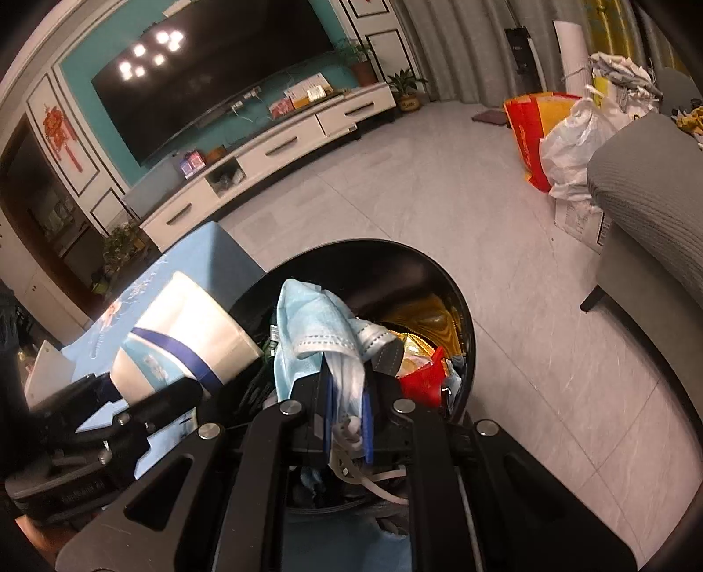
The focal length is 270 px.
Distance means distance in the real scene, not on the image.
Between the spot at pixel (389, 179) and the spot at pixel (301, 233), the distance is 1.6 ft.
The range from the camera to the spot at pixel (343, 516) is 0.3 ft.
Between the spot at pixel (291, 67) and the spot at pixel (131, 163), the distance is 4.5 ft.
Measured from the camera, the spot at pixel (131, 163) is 4.6 ft away.
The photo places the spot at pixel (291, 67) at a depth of 4.7 ft.
